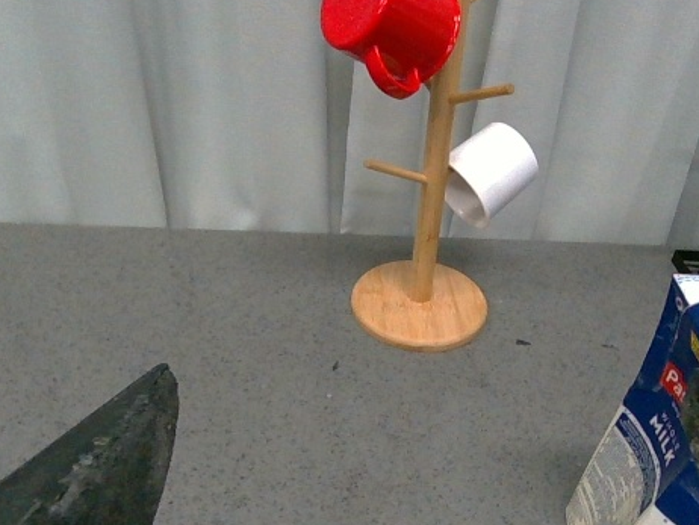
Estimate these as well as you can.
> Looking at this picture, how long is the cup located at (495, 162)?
I'd say 90 millimetres.
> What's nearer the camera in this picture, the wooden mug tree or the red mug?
It looks like the red mug is nearer.
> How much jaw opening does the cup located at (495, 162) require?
About 64 millimetres, judging by the image.
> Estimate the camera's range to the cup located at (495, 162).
Around 506 millimetres.
